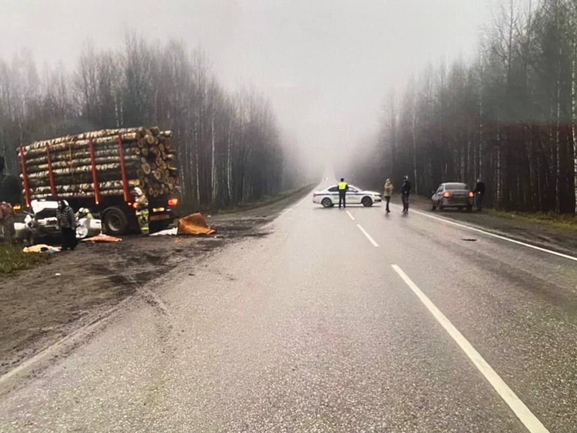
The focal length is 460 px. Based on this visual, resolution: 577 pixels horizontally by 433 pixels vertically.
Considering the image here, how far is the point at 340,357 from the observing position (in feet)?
14.0

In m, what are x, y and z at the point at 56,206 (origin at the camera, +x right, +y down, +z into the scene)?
(-7.03, -0.30, 13.61)

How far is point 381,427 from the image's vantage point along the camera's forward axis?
9.94 ft

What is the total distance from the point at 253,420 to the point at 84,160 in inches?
561

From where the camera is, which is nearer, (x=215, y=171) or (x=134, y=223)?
(x=134, y=223)

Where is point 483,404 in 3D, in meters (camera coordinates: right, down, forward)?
(1.39, 1.34, 3.35)

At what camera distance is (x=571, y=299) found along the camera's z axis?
20.8 feet

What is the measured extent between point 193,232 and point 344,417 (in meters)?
12.4

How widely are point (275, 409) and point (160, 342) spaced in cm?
193

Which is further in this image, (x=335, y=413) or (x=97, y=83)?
(x=97, y=83)

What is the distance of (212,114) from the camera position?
1511 inches

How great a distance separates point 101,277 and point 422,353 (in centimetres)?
624

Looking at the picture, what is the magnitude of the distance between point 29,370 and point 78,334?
3.35ft

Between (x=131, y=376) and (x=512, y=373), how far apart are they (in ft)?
10.5

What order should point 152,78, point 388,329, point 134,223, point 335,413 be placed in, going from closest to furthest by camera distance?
point 335,413
point 388,329
point 134,223
point 152,78

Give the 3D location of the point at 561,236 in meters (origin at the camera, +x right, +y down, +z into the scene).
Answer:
(8.10, 0.60, 14.08)

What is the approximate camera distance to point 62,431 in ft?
9.84

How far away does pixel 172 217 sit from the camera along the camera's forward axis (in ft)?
54.3

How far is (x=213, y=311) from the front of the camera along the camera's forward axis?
5.88 m

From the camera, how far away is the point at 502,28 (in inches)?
1133

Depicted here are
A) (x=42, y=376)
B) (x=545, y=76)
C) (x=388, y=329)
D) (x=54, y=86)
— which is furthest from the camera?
(x=54, y=86)

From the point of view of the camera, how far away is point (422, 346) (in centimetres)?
453

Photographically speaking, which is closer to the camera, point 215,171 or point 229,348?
point 229,348
